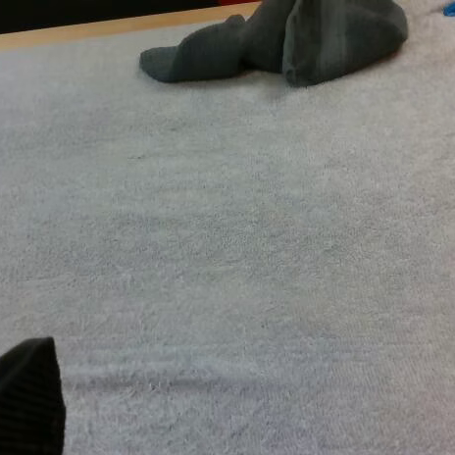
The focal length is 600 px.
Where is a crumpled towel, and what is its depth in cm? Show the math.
Position in the image: (290, 40)
Edges: (179, 43), (402, 43)
Apparent size = 402 - 179 = 223 px
Physical size ≈ 20.7 cm
Depth = focal length * physical size / apparent size = 600 * 20.7 / 223 = 55.7 cm
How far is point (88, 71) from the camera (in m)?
0.636
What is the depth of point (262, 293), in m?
0.403
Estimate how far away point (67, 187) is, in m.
0.515
